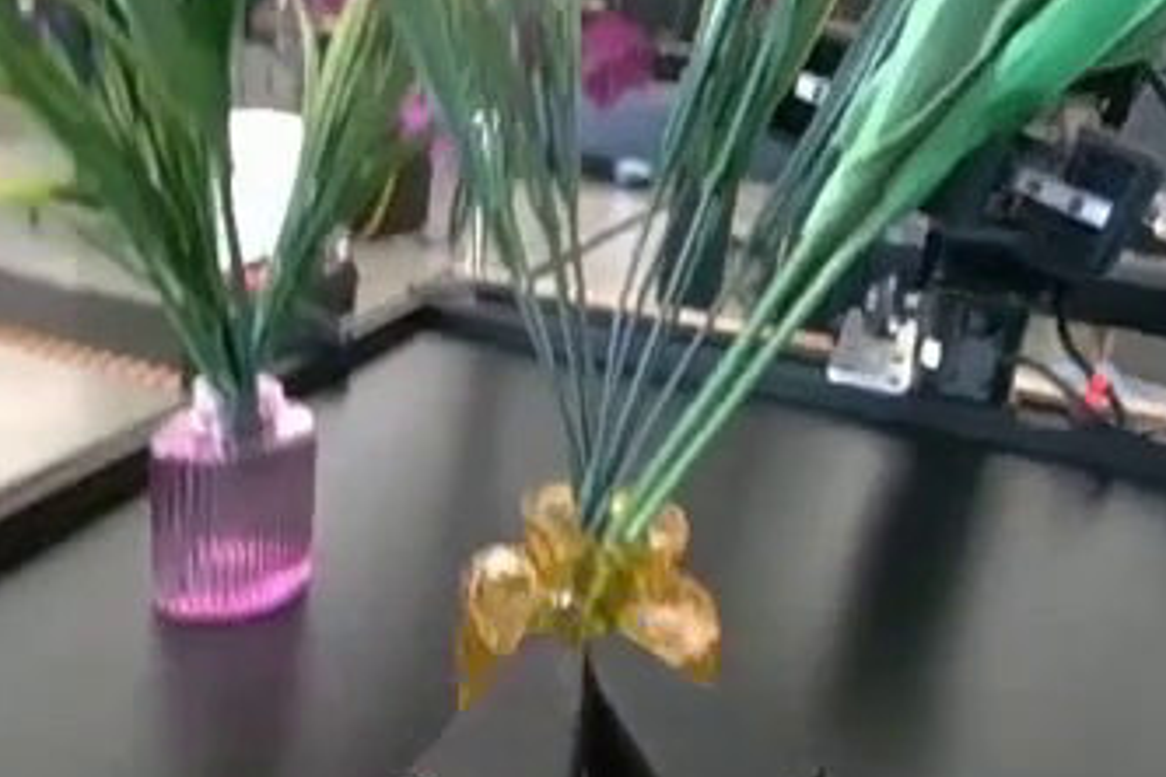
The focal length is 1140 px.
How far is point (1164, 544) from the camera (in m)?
0.571
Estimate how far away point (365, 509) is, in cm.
52.2
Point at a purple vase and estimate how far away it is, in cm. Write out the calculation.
Pixel: (232, 460)
Endpoints: (234, 414), (234, 621)
Size in pixels = 621 - 414 = 207 px
Real size ≈ 7.9 cm
Depth = focal length * real size / size in pixels = 1140 * 7.9 / 207 = 43.5 cm
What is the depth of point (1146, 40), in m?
0.230
